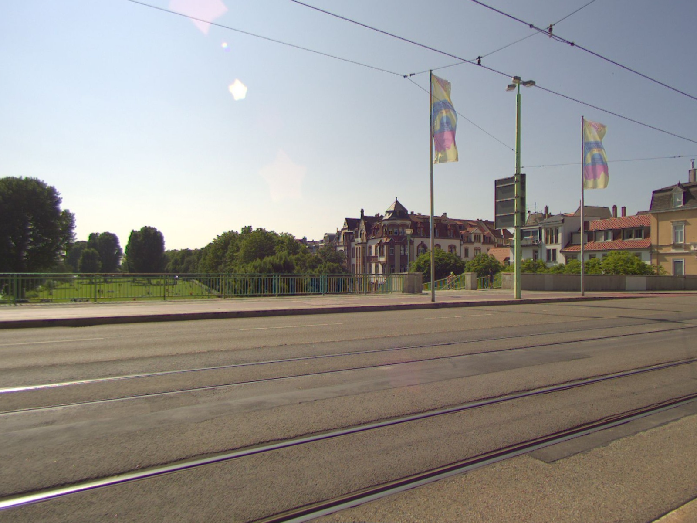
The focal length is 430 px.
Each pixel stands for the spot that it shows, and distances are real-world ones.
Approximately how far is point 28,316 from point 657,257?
57.1 meters

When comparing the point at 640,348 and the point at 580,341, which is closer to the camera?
the point at 640,348

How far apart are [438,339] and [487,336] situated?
1168mm

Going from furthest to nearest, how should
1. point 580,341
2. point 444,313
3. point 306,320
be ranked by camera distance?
1. point 444,313
2. point 306,320
3. point 580,341

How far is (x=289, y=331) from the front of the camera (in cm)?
1000

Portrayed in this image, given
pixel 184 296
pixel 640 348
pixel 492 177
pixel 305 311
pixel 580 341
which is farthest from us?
pixel 492 177

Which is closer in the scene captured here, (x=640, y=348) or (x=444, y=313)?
(x=640, y=348)

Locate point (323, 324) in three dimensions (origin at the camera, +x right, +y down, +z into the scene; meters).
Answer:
(-0.67, 1.60, 11.31)

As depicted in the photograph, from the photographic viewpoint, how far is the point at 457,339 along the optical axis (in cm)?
830

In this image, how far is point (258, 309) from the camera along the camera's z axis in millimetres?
14460

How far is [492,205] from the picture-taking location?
76.4 feet

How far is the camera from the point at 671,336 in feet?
28.7

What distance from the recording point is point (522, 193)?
21626mm

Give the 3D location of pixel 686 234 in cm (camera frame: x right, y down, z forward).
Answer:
(3657, -283, 4554)

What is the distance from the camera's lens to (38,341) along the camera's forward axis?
853 centimetres

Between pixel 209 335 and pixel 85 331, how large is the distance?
10.2 feet

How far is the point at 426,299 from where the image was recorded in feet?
59.8

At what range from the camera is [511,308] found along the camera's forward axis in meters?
15.7

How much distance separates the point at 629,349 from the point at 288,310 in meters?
10.4

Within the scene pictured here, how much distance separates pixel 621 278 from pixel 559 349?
31.1 meters

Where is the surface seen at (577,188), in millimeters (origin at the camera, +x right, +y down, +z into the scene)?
(13163, -4029, 24385)

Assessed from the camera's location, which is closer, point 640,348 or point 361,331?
point 640,348

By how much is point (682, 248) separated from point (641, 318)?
145ft
